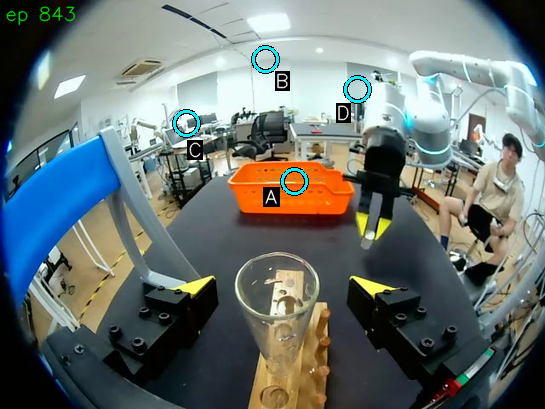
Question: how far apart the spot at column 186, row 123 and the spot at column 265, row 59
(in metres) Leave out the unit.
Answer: 3.13

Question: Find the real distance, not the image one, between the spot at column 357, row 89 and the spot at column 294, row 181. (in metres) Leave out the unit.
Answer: 5.21

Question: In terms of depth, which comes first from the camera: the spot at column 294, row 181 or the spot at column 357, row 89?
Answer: spot at column 294, row 181

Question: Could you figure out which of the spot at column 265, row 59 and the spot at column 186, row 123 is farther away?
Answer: spot at column 186, row 123

